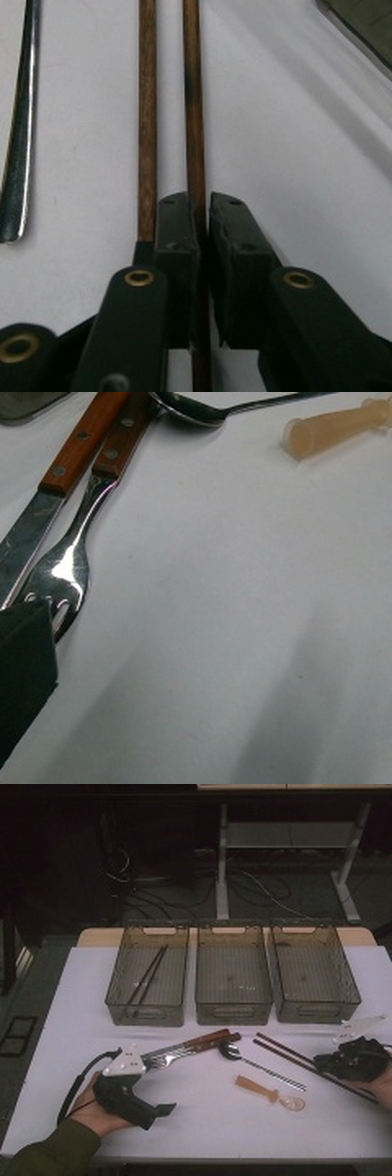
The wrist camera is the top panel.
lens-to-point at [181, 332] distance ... 0.07 m
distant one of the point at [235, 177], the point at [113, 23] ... the point at [113, 23]
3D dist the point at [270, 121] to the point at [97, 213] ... 0.07 m
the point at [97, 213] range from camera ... 0.11 m
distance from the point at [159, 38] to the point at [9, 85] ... 0.06 m
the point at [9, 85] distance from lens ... 0.13 m
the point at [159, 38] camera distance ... 0.14 m
